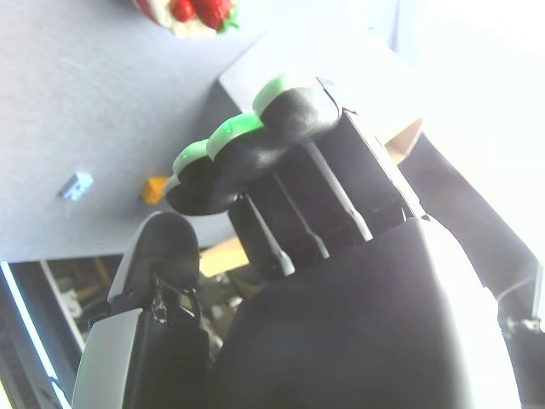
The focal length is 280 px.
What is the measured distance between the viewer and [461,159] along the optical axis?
1.740 ft

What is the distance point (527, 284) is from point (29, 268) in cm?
98.1

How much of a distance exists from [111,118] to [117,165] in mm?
71

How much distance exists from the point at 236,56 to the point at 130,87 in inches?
4.30

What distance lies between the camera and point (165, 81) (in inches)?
10.57

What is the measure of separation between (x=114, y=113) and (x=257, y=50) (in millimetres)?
154

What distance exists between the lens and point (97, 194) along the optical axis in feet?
1.113

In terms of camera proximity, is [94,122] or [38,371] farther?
[38,371]

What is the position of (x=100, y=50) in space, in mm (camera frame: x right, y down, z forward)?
(-146, -128, 211)

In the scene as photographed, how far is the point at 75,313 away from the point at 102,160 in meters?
0.474

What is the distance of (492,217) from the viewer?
548mm

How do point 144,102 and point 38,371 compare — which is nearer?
point 144,102

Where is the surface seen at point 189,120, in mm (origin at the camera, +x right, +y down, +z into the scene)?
(-120, -114, 330)

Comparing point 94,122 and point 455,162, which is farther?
point 455,162

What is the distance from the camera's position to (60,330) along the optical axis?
0.541m

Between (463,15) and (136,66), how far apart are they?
1.242 feet

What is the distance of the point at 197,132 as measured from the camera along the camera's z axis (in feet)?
1.168

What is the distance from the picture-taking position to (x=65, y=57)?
0.200 metres

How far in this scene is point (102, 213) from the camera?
1.230 feet

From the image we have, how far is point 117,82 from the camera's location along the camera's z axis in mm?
240

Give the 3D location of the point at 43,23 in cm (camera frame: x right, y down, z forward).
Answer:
(-16.1, -12.6, 17.5)
